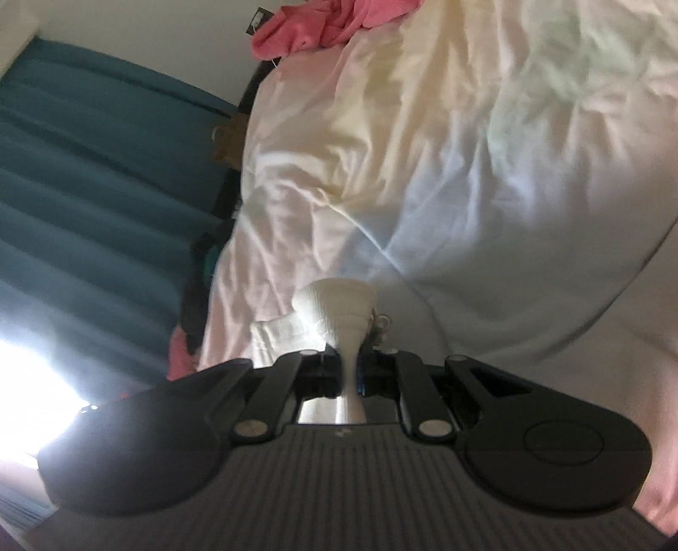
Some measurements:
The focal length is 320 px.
Find a pink cloth. Give the pixel, then the depth in centimeters. -> (313,25), 49.7 cm
Do you have the pale bedsheet in sight? -> yes
